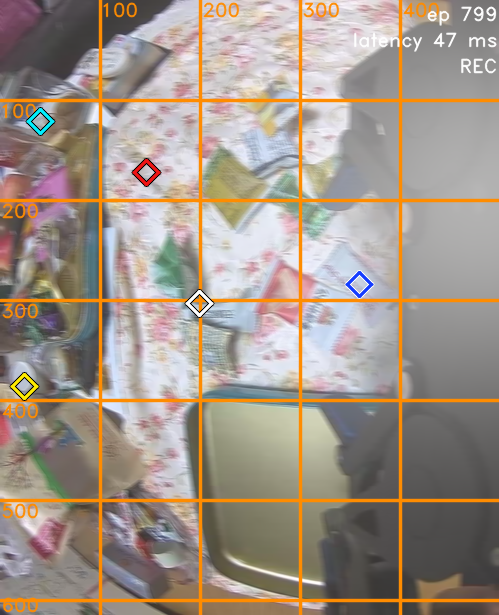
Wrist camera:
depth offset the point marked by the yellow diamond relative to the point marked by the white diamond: 72mm.
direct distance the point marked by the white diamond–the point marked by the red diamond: 167mm.
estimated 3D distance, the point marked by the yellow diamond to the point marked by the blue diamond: 469mm.
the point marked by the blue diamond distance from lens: 204mm.
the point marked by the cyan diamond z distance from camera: 303mm.
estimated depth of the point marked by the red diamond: 284mm.
